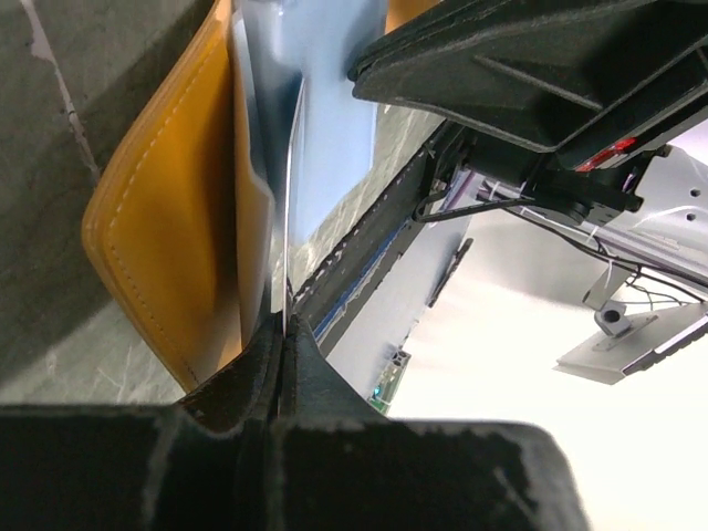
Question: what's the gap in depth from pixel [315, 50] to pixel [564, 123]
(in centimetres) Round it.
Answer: 4 cm

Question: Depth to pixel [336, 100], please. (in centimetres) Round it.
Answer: 16 cm

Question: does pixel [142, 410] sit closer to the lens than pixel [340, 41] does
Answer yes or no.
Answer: yes

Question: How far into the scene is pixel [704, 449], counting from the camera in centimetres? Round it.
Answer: 106 cm

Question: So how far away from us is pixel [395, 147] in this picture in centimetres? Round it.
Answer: 31 cm

